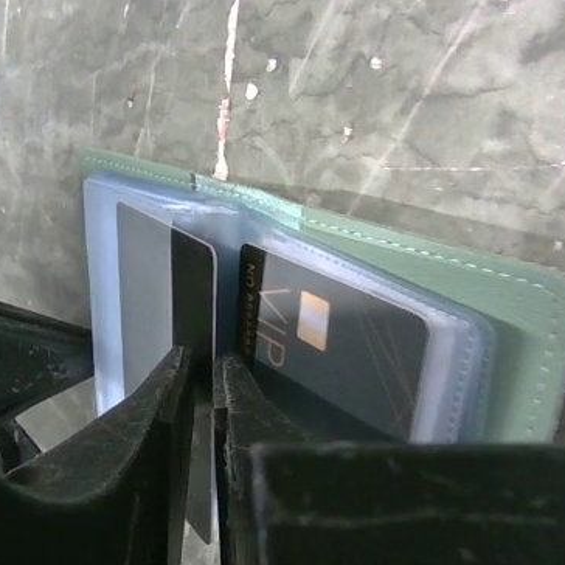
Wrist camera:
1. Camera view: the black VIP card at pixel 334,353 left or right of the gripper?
Should be right.
